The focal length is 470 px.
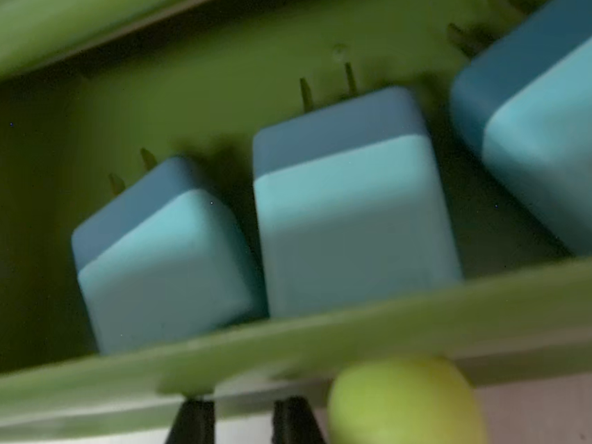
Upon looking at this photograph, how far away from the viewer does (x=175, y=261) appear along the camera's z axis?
0.106m

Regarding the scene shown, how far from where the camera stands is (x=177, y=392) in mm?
84

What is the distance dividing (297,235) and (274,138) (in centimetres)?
2.2

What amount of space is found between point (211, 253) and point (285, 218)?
0.020 meters

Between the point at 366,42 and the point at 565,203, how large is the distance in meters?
0.057

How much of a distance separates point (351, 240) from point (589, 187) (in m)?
0.041

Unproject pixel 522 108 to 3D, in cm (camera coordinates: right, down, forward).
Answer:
(4.2, -2.0, 9.0)

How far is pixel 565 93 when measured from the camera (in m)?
0.088

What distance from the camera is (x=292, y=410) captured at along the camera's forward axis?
0.093 meters

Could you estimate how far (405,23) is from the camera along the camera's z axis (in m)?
0.113

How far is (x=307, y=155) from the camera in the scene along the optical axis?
0.099m

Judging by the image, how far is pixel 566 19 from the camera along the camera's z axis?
9.1cm

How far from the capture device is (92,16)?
0.230ft

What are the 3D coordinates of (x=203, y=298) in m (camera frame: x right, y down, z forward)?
(-0.021, 0.015, 0.102)

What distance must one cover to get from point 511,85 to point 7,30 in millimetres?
92

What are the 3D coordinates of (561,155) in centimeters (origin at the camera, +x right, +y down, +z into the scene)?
(4.7, -1.2, 8.7)

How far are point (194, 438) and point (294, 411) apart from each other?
1.9 centimetres

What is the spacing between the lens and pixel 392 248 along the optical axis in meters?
0.089
